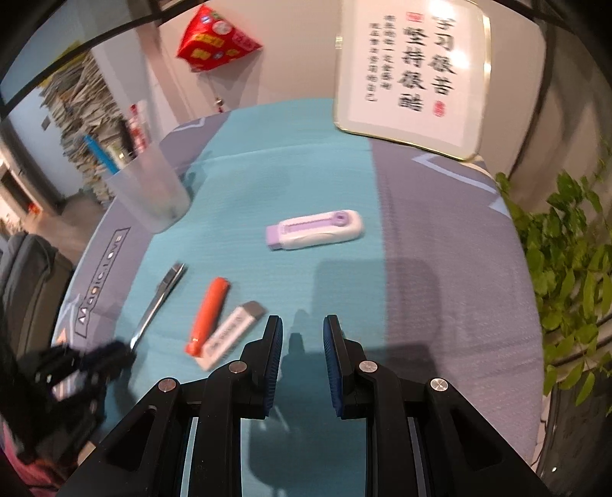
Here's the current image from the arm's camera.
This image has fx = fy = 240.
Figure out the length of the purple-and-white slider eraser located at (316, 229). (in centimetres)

about 8.0 cm

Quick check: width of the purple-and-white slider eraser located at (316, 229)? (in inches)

about 1.0 in

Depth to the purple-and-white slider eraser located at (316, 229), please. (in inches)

about 7.3 in

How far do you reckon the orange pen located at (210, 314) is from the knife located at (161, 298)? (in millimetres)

about 67 mm

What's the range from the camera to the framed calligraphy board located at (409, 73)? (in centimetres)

about 19.4 cm

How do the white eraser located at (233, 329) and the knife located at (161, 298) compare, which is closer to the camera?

the white eraser

